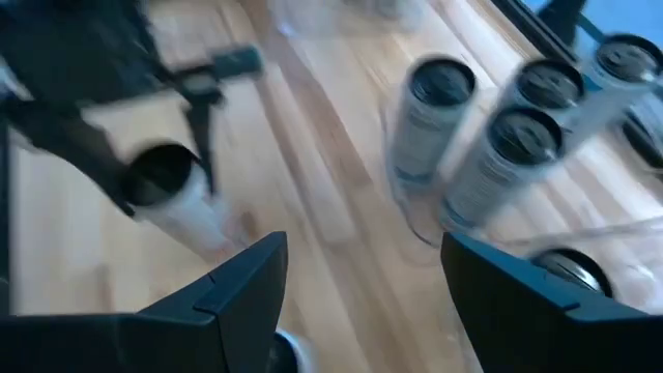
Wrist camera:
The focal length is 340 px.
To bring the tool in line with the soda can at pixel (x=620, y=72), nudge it right.
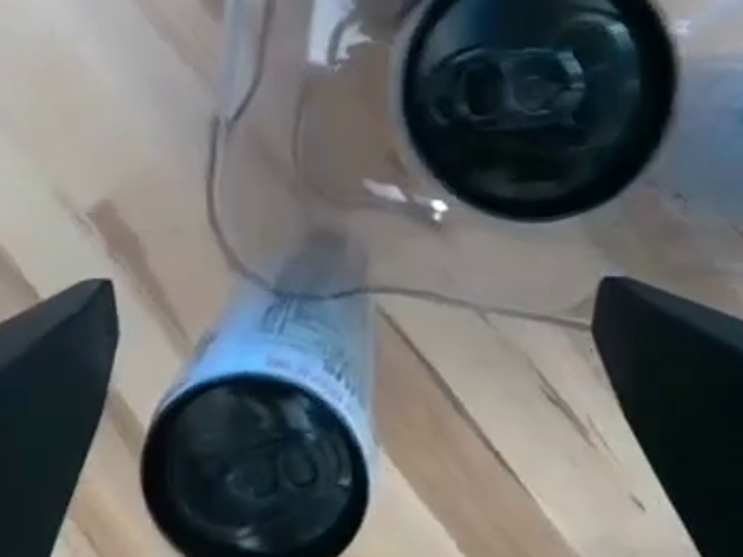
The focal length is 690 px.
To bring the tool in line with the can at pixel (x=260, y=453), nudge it left.
